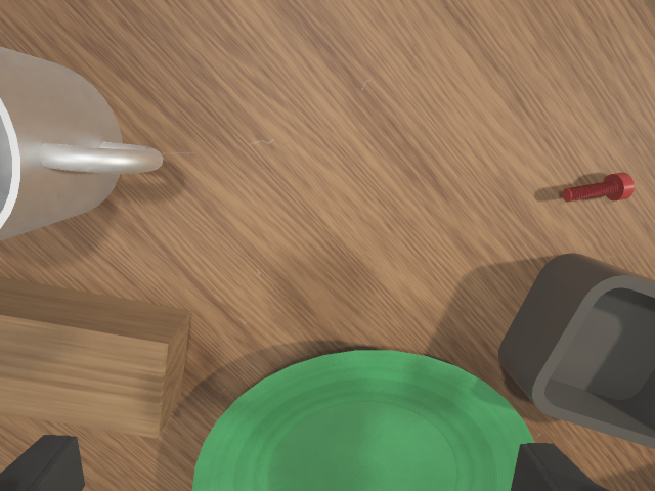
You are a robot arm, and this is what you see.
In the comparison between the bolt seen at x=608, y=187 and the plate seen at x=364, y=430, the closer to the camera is the bolt.
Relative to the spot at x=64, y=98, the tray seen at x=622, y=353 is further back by 93 millimetres.
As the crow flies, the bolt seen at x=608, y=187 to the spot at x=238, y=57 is 213 millimetres.
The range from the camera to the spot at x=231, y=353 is 248 millimetres.
